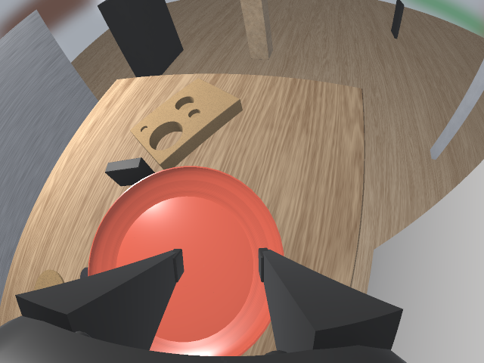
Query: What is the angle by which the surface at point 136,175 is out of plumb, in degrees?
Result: 0°
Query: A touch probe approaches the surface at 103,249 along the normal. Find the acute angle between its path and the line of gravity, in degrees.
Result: 31°
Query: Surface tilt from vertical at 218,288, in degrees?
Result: 90°
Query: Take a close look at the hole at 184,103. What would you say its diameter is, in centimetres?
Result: 3.0 centimetres
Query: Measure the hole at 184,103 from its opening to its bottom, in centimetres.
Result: 1.3 centimetres
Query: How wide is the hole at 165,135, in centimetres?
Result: 5.0 centimetres
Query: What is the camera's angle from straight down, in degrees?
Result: 31°
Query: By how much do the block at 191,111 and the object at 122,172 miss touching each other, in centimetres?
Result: 1.1 centimetres
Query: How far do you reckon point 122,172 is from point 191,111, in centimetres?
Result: 12.7 centimetres
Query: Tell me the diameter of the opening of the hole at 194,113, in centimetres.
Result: 1.8 centimetres
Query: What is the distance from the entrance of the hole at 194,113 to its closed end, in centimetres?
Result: 0.8 centimetres
